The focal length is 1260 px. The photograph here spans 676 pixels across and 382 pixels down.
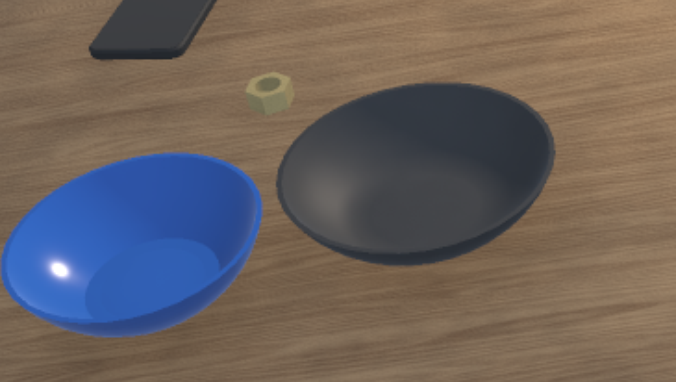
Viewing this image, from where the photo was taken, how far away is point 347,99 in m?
0.806

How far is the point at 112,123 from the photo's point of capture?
833mm

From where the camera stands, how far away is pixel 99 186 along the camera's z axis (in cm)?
72.1

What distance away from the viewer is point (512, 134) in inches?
27.78
